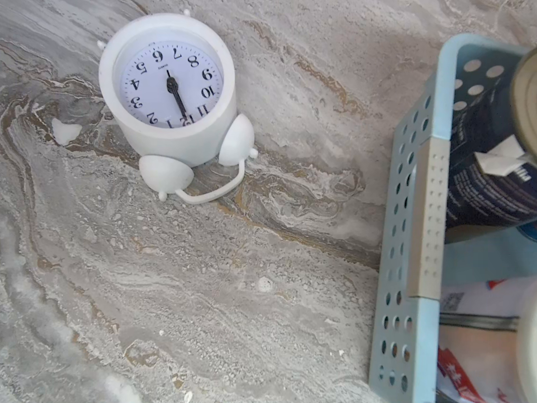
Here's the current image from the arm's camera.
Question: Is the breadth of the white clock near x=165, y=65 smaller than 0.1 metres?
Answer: Yes.

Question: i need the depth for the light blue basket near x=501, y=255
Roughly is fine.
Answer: 0.24 metres.

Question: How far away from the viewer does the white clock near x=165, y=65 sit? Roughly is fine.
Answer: 0.22 metres.

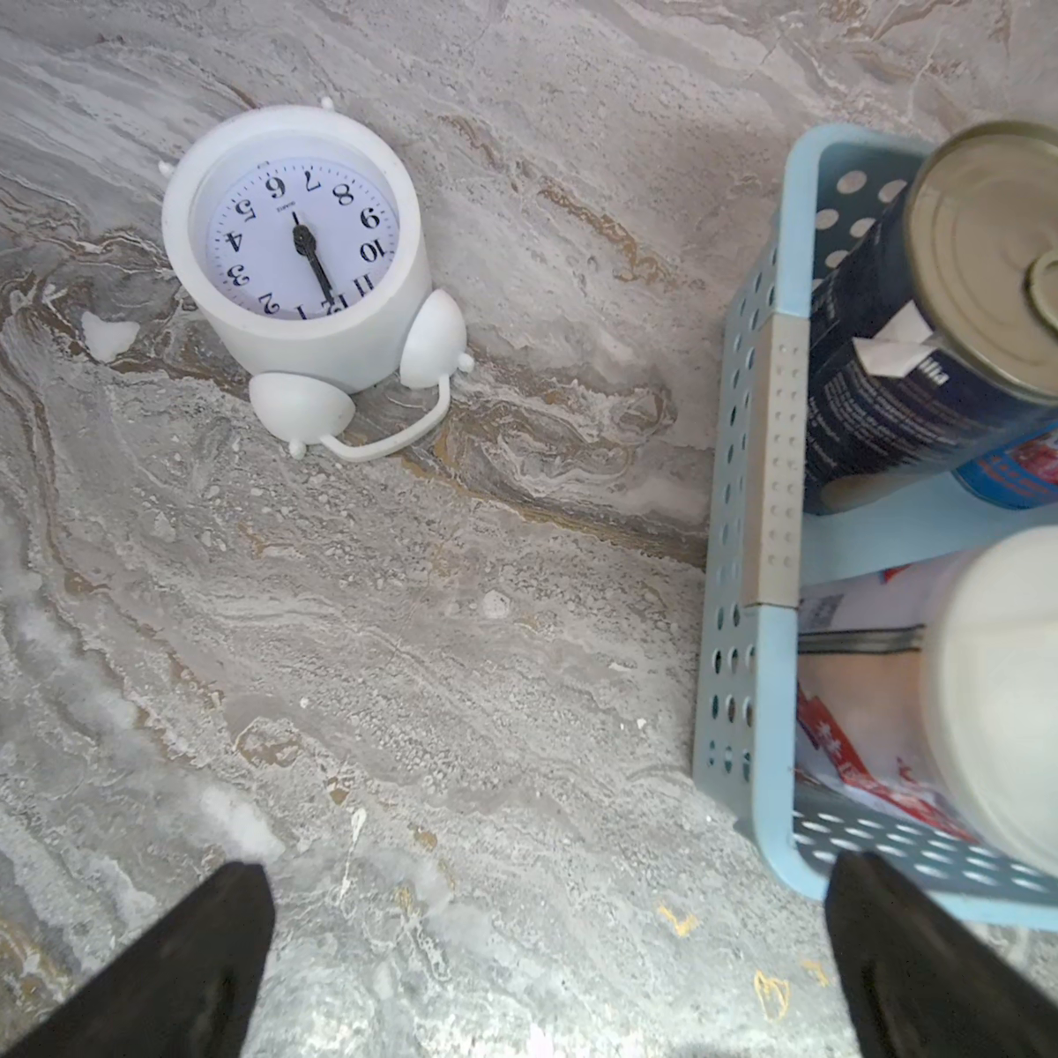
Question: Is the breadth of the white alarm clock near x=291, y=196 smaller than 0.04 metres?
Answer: No.

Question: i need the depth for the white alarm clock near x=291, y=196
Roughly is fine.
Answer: 0.22 metres.

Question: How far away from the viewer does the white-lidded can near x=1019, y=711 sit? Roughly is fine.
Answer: 0.11 metres.

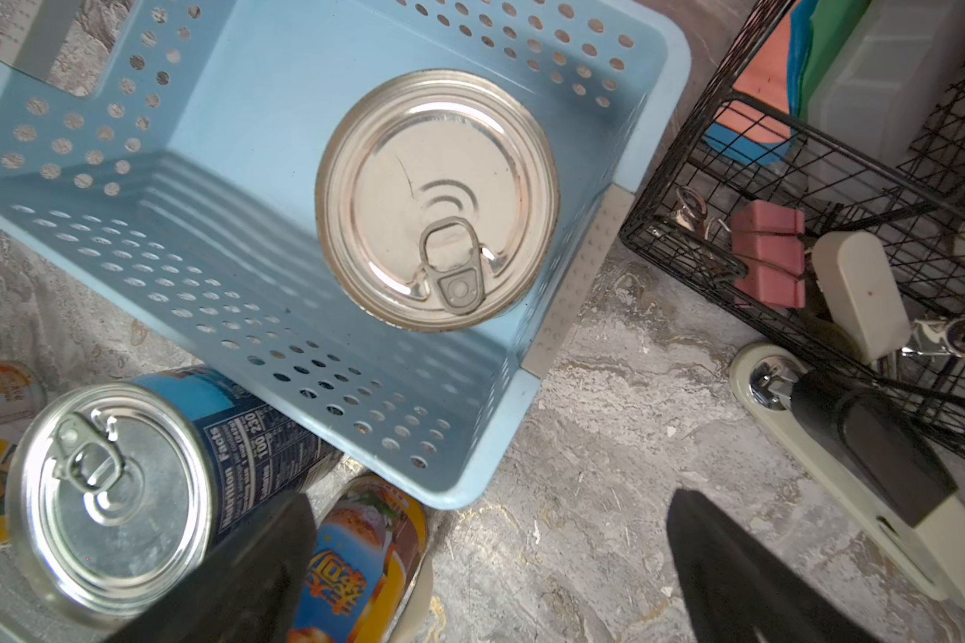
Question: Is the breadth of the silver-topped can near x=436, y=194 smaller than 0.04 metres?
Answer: No.

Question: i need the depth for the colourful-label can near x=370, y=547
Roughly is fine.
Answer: 0.19 metres.

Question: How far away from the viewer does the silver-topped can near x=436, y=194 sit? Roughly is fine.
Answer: 0.14 metres.

